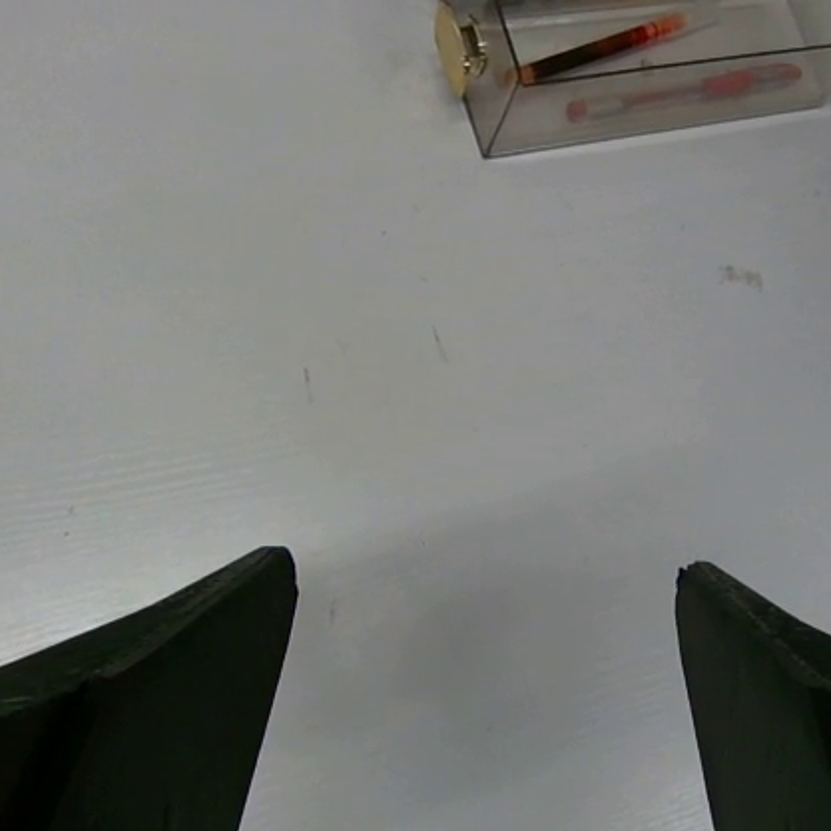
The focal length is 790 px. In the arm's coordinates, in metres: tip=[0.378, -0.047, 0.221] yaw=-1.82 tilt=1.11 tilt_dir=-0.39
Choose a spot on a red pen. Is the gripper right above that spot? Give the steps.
Red pen: pixel (748, 80)
Spot straight below the gripper: (373, 617)
Gap right in the picture ~ 0.174 m
Gap up in the picture ~ 0.273 m
Picture right, in the arm's axes = (cos(yaw), sin(yaw)) = (cos(-1.82), sin(-1.82)) = (-0.247, -0.969)
Picture up, in the arm's axes = (-sin(yaw), cos(yaw)) = (0.969, -0.247)
Move = gap right * picture right + gap up * picture up = 0.174 * (-0.247, -0.969) + 0.273 * (0.969, -0.247) = (0.222, -0.236) m
Target = tip + move = (0.378, -0.047) + (0.222, -0.236) = (0.600, -0.283) m
Distance to move = sqrt(0.222**2 + (-0.236)**2) = 0.324 m
Lined up (within 0.02 m)? 0.324 >= 0.02, so no
